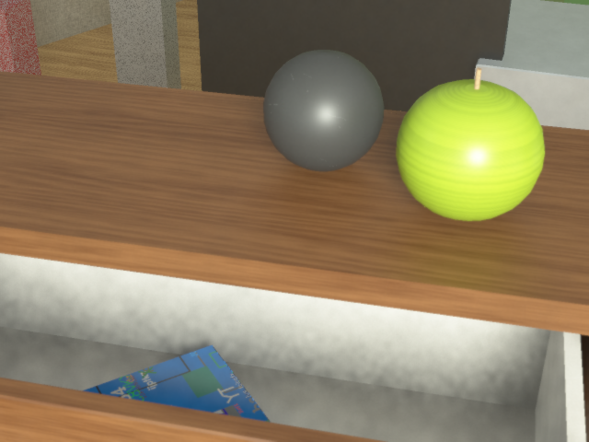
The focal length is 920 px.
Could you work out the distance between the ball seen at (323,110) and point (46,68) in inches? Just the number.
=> 140.1
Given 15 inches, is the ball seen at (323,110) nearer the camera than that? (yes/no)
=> No.
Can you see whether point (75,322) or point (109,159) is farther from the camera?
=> point (75,322)
